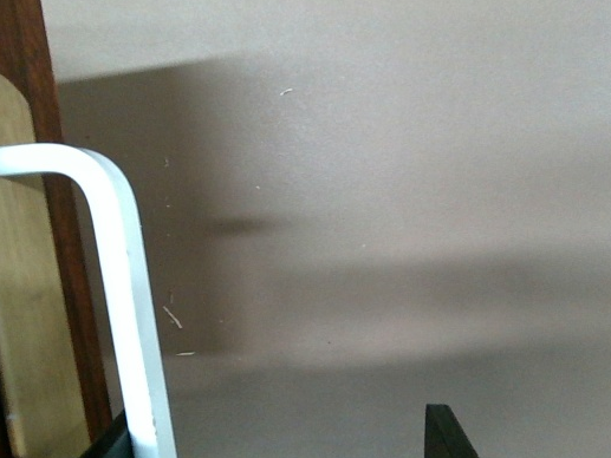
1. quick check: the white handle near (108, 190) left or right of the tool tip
Left.
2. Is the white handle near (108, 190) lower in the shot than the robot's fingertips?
No.
